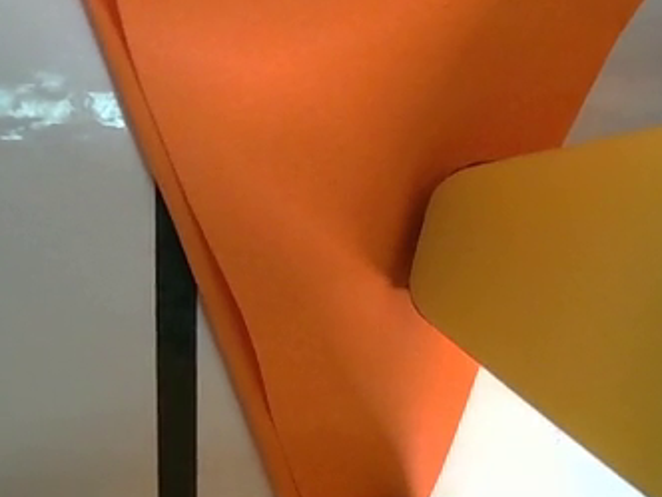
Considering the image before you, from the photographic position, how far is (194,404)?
75 millimetres

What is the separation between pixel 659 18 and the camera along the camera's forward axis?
107mm

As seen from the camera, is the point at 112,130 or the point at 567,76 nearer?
the point at 112,130

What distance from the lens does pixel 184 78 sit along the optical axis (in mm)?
68

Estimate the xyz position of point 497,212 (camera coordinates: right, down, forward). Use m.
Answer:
(0.016, -0.003, 0.076)

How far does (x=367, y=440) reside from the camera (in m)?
0.088

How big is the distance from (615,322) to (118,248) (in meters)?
0.042

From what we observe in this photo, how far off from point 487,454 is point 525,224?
4.3cm

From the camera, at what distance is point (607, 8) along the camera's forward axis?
0.098 metres

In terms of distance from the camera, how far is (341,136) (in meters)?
0.078

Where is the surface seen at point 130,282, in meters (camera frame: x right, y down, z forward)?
(-0.017, 0.003, 0.069)

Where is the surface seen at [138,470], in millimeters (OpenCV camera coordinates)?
(-18, 20, 73)

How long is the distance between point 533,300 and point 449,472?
0.125 ft

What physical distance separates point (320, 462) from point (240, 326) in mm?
19

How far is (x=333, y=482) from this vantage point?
87 millimetres

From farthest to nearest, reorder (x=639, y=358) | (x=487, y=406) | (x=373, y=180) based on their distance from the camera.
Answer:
1. (x=487, y=406)
2. (x=373, y=180)
3. (x=639, y=358)

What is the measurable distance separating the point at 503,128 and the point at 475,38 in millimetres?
11

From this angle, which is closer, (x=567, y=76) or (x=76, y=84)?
(x=76, y=84)

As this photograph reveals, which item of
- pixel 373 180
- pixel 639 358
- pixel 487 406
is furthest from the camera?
pixel 487 406

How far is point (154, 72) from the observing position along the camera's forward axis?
0.217 ft

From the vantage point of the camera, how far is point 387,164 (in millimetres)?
82

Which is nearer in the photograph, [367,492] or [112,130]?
[112,130]
